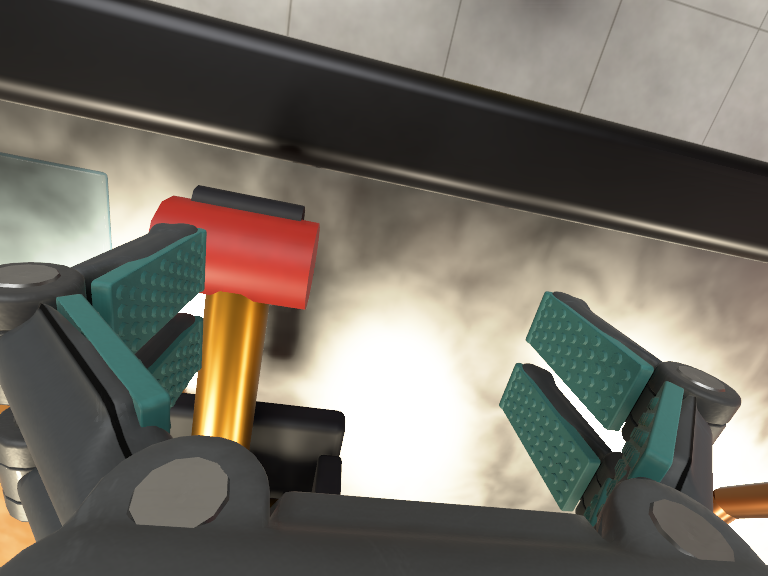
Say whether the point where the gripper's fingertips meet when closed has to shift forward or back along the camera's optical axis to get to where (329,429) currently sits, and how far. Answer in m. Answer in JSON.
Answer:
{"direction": "forward", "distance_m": 0.096}

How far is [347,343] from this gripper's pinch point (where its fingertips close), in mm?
204

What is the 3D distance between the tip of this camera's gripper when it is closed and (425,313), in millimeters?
197

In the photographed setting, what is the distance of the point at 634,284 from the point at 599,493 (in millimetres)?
295

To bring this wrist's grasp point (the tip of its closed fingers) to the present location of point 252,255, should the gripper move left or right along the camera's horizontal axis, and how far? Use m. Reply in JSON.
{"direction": "left", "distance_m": 0.055}

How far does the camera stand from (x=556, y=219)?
0.976 ft

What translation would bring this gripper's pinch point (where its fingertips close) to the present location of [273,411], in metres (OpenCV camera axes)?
(-0.064, 0.062, 0.096)

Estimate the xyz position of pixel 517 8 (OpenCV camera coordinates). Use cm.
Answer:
(37.4, -78.4, 102.5)

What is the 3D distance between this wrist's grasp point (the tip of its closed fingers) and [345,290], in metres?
0.18

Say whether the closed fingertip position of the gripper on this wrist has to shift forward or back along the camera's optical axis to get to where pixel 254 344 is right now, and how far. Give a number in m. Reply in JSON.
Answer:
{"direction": "forward", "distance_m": 0.058}

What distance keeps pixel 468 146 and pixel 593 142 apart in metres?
0.08

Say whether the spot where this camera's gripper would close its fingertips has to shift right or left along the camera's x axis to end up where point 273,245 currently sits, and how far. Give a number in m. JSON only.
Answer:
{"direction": "left", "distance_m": 0.046}

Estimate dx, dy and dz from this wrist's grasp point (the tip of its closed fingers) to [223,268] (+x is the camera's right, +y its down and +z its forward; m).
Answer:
(-0.068, -0.023, 0.036)

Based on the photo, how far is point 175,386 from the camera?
0.350 ft

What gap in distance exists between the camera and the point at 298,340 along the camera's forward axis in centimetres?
32.2

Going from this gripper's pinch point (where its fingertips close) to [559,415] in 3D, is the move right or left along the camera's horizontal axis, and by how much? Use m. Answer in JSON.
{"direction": "right", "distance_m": 0.058}

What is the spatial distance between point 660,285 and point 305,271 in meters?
0.33

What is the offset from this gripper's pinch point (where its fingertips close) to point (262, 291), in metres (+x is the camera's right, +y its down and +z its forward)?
(-0.053, -0.013, 0.043)

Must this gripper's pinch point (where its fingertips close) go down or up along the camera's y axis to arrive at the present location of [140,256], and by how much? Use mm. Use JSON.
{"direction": "up", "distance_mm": 21}

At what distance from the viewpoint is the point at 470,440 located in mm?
382
